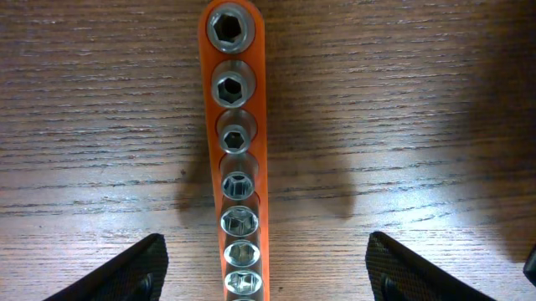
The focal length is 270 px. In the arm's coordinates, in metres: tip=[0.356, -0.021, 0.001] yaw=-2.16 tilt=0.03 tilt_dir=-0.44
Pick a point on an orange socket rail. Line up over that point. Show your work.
Orange socket rail: pixel (231, 23)
Going straight down, the gripper lands at: (266, 246)
Gap right in the image: about -0.009 m
Gap up in the image: about 0.071 m
Image right, in the arm's axes = (cos(yaw), sin(yaw)) = (cos(-2.16), sin(-2.16)) = (-0.556, -0.831)
Image up, in the arm's axes = (-sin(yaw), cos(yaw)) = (0.831, -0.556)
Move = gap right * image right + gap up * image up = -0.009 * (-0.556, -0.831) + 0.071 * (0.831, -0.556) = (0.064, -0.032) m
Goal = tip + move = (0.356, -0.021) + (0.064, -0.032) = (0.420, -0.053) m
Length of the move = sqrt(0.064^2 + (-0.032)^2) = 0.072 m
Lined up already (within 0.02 m)? 0.072 >= 0.02, so no
